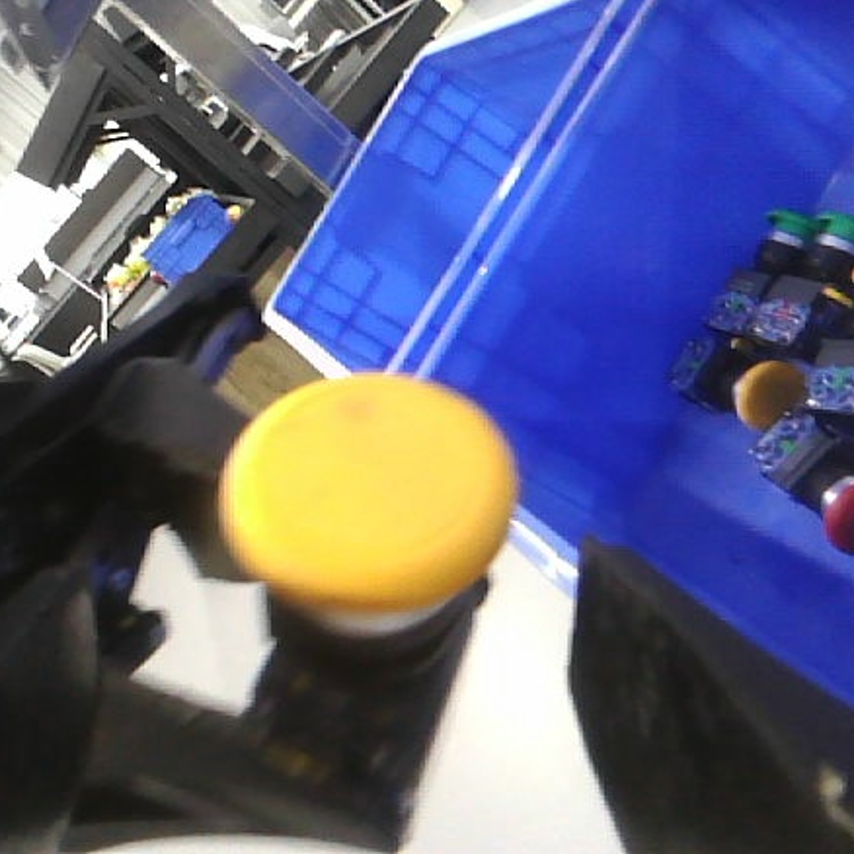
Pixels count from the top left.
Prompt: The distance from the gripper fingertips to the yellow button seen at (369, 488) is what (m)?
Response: 0.018

